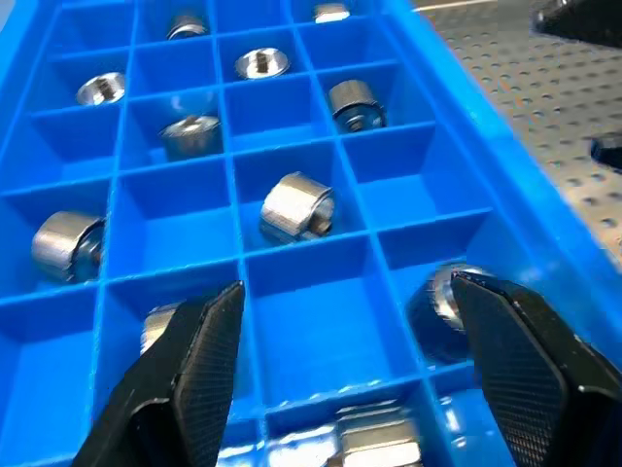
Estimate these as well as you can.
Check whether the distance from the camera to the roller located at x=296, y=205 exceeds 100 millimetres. yes
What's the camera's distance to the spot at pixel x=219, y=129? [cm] Somewhere near 19.7 centimetres.
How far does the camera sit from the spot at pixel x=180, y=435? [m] About 0.063 metres.
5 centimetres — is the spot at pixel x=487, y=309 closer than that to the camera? no
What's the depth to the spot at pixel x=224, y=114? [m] That's 0.193 metres.
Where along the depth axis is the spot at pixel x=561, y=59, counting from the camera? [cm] It's 32.7 centimetres away.
